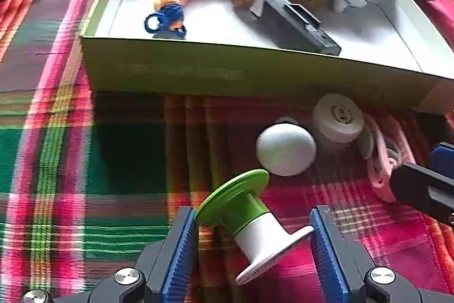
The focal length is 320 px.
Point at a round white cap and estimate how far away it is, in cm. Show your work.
Pixel: (338, 117)
Edges: (320, 99), (355, 139)
Apparent size = √((355 − 320)² + (139 − 99)²) = 53 px
Physical size ≈ 2.7 cm
Distance from the camera = focal length × physical size ÷ apparent size = 320 × 2.7 ÷ 53 = 16.3 cm
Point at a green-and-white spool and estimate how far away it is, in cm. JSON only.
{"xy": [251, 229], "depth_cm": 10.7}
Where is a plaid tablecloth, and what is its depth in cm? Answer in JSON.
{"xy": [45, 154], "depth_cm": 12.9}
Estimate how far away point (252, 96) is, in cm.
17.5
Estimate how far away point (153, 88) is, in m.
0.158
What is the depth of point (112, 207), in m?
0.124
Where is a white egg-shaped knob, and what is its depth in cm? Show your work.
Pixel: (286, 148)
Edges: (266, 128), (304, 170)
Apparent size = √((304 − 266)² + (170 − 128)²) = 57 px
Physical size ≈ 2.6 cm
Distance from the camera = focal length × physical size ÷ apparent size = 320 × 2.6 ÷ 57 = 14.6 cm
